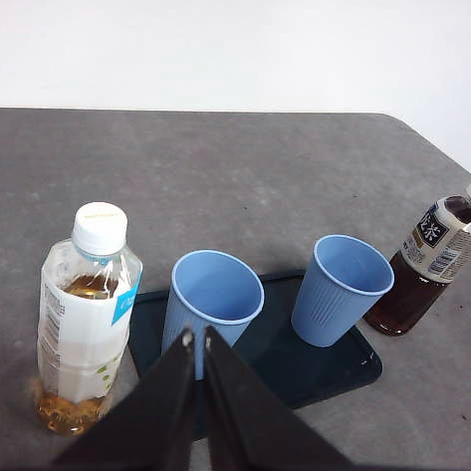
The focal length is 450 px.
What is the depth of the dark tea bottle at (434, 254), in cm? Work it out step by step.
Physical size ≈ 6.3 cm
Edge pixels: (410, 233), (456, 273)
Size in pixels = sqrt((456 - 410)^2 + (273 - 233)^2) = 61 px
Depth = focal length * physical size / size in pixels = 450 * 6.3 / 61 = 46.5 cm
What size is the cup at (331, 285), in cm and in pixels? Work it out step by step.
Physical size ≈ 12.4 cm
Edge pixels: (292, 324), (372, 246)
Size in pixels = sqrt((372 - 292)^2 + (324 - 246)^2) = 112 px
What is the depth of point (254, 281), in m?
0.411
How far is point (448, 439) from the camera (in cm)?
46.6
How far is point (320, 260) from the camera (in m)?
0.488
